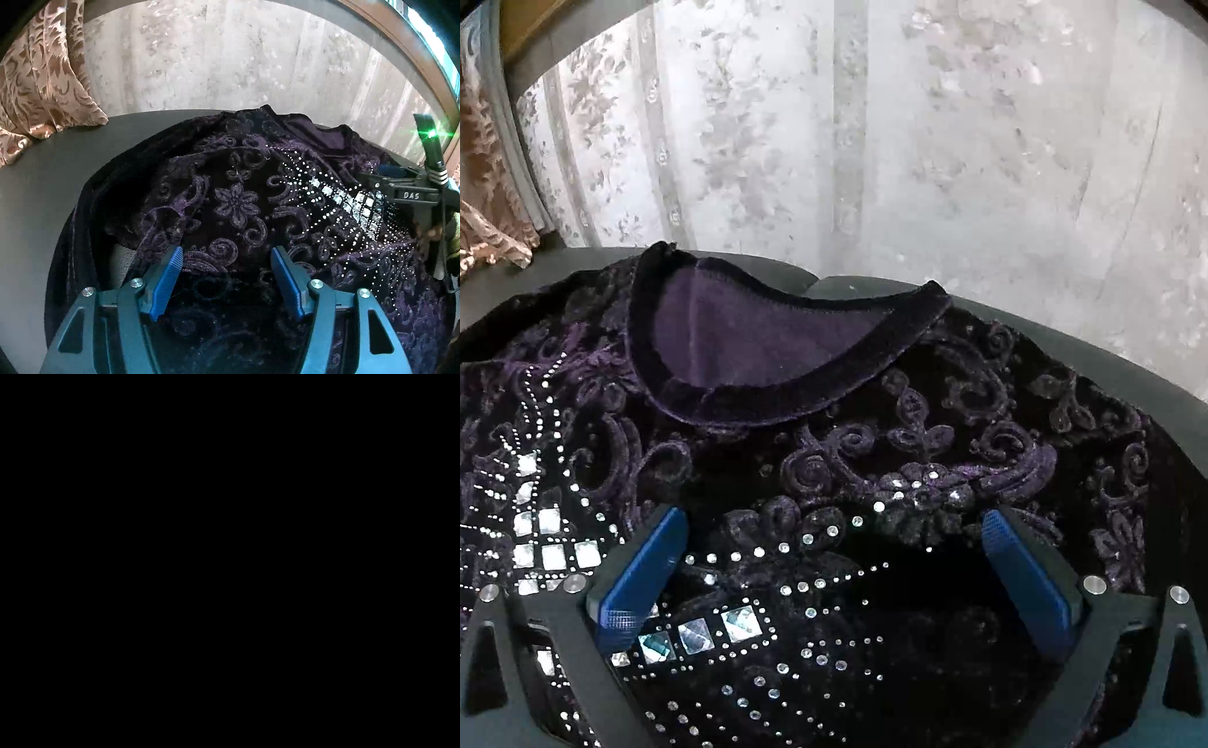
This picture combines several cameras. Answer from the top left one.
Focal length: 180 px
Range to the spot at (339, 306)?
6.1 cm.
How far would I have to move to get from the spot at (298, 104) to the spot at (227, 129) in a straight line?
20.2 cm.
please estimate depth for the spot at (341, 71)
22.7 cm.
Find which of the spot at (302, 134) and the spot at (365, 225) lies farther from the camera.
The spot at (302, 134).
